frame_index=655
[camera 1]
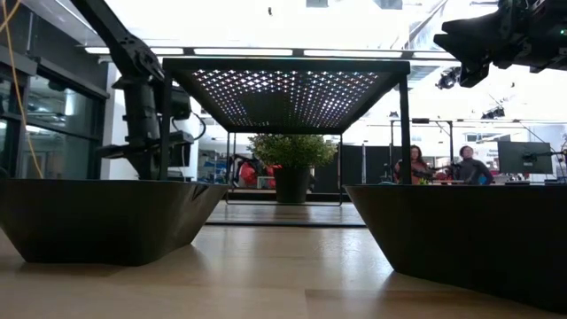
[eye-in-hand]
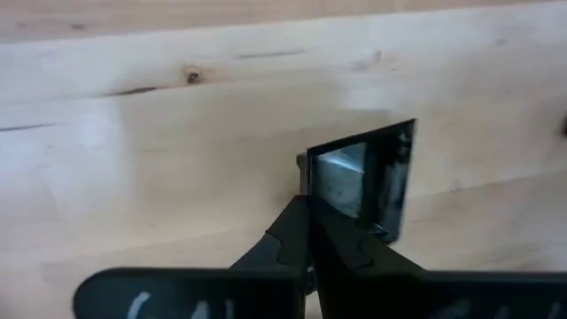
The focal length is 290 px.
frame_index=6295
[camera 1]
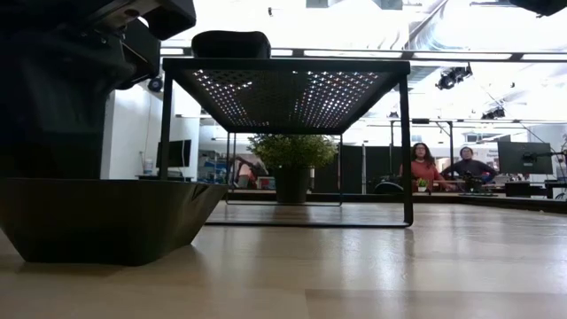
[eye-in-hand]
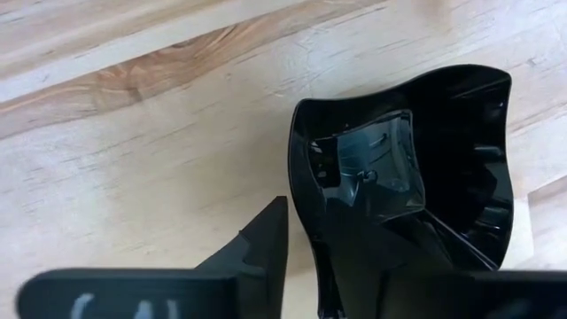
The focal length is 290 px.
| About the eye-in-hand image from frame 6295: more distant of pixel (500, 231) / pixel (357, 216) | Pixel (500, 231) |
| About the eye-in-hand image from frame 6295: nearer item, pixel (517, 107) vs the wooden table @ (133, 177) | The wooden table @ (133, 177) |
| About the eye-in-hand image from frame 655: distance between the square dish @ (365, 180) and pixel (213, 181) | 7 centimetres |
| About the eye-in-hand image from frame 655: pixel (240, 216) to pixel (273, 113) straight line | 5 centimetres |
